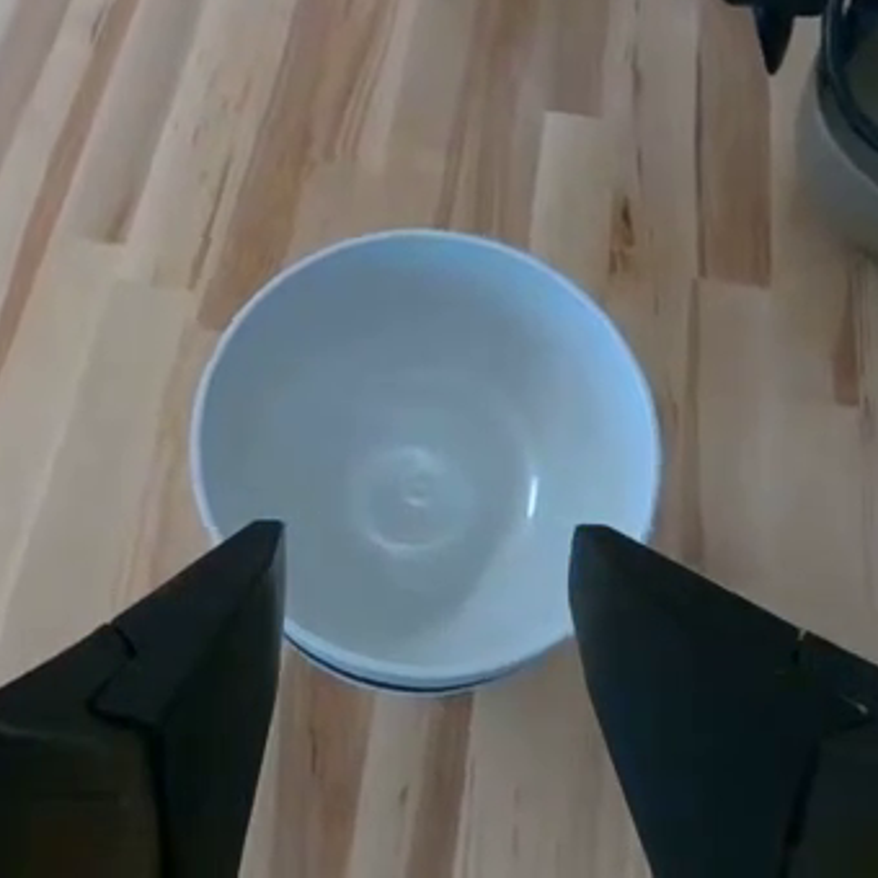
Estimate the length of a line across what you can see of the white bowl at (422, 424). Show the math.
Physical size ~ 15.3 cm
Edge pixels: (290, 269), (567, 633)
Apparent size = sqrt((567 - 290)**2 + (633 - 269)**2) = 457 px
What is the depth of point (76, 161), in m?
0.496
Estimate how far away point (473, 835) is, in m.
0.360
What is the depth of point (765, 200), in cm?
47.6
